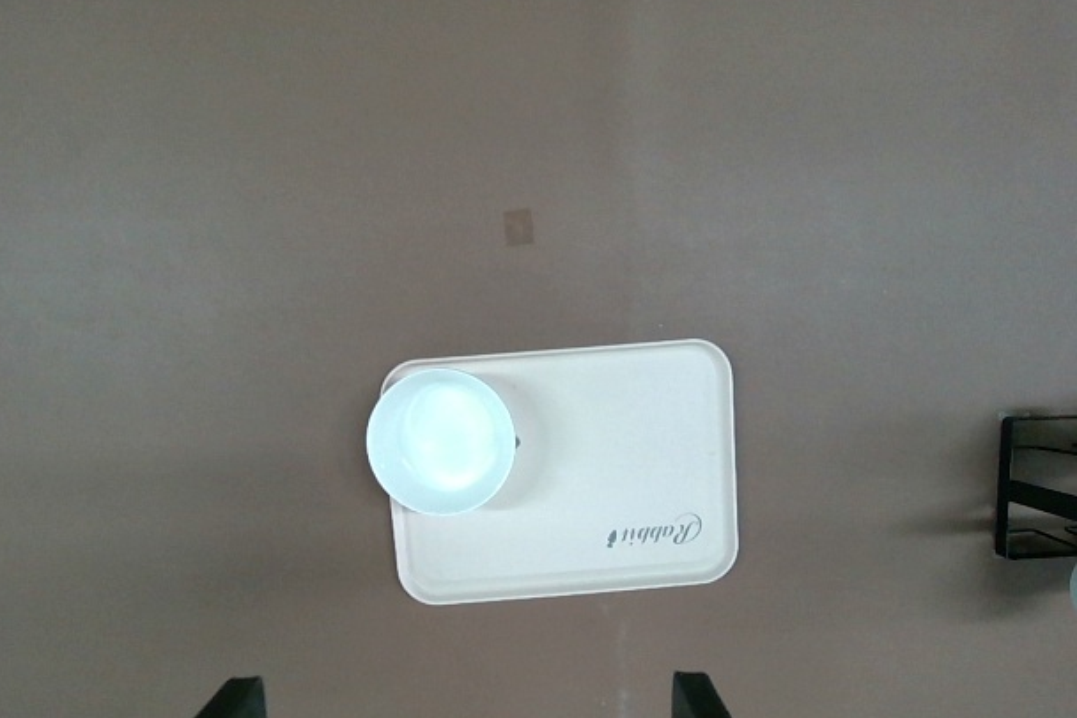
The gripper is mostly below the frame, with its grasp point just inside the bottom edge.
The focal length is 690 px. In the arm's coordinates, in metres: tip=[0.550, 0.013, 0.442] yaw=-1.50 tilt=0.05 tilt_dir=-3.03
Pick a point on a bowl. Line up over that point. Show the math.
Bowl: pixel (441, 428)
Where the gripper would land: (502, 434)
Gap right in the image ≈ -0.052 m
Gap up in the image ≈ 0.004 m
Image right, in the arm's axes = (cos(yaw), sin(yaw)) = (cos(-1.50), sin(-1.50)) = (0.071, -0.997)
Image up, in the arm's axes = (-sin(yaw), cos(yaw)) = (0.997, 0.071)
Move = gap right × image right + gap up × image up = -0.052 × (0.071, -0.997) + 0.004 × (0.997, 0.071) = (0.000, 0.052) m
New position = tip + move = (0.550, 0.013) + (0.000, 0.052) = (0.550, 0.065) m
Length of the move = √(0.000² + 0.052²) = 0.052 m
Lined up before the move (within 0.02 m)? 0.052 ≥ 0.02, so no
